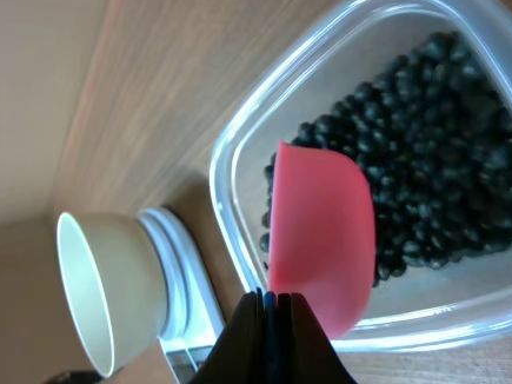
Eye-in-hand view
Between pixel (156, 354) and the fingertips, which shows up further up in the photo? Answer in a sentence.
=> The fingertips are further up in the photo.
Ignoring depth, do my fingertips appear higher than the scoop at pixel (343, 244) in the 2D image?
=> No.
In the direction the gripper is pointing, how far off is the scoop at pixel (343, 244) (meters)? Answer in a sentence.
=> Along the tool axis, the scoop at pixel (343, 244) sits beyond the tool tip by 0.029 meters.
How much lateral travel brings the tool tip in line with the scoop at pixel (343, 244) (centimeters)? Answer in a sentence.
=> The lateral offset of the scoop at pixel (343, 244) from the gripper fingertips is 2.1 centimeters to the right.
